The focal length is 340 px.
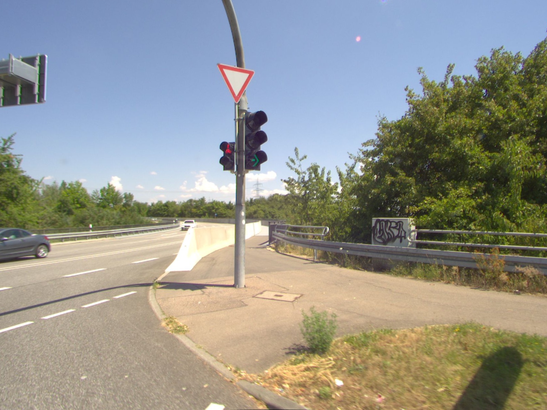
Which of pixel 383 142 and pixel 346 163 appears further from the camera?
pixel 346 163

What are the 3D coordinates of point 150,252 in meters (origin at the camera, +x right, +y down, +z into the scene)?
(-6.00, 2.21, 16.27)

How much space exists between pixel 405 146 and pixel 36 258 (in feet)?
51.2

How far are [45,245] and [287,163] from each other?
11.9 metres

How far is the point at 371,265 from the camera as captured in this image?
9.27 m

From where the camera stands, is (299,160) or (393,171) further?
(299,160)

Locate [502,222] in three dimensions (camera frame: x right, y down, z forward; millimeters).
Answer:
(4693, 354, 6891)

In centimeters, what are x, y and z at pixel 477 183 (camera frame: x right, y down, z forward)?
(520, -52, 859)

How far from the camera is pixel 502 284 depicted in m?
6.52

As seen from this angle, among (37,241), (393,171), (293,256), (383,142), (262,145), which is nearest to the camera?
(262,145)

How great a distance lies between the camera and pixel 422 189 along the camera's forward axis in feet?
31.4

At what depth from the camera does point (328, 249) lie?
34.2ft

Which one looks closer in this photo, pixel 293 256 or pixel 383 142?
pixel 383 142

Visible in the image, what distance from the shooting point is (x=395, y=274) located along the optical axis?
7.99 metres

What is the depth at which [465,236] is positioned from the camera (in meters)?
7.55

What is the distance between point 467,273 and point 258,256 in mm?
7142

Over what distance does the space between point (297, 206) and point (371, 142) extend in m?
7.50

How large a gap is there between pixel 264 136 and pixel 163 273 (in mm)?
4576

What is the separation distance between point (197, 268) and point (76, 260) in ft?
21.1

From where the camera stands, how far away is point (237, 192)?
22.9ft

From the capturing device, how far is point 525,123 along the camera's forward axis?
355 inches

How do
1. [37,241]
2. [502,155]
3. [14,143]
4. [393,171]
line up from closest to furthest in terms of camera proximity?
[502,155] < [393,171] < [37,241] < [14,143]

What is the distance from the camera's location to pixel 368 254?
29.3ft
